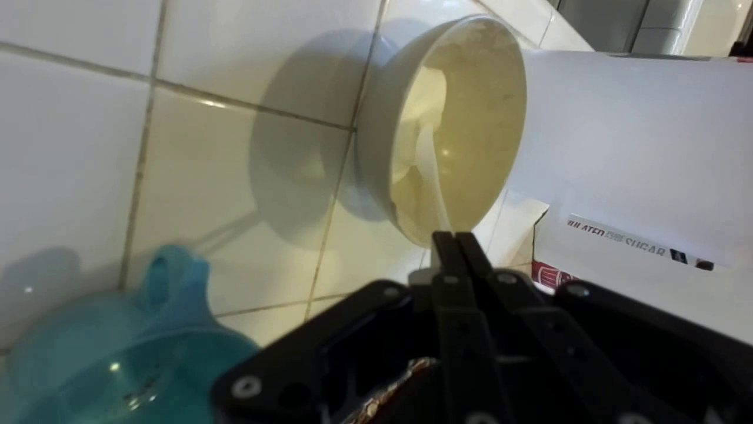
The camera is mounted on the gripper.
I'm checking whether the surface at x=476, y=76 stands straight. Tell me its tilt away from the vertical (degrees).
24 deg
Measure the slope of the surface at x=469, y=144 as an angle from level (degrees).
64 deg
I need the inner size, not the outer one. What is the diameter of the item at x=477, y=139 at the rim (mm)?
112 mm
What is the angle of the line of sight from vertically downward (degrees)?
51 deg
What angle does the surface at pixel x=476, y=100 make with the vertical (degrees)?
25 deg
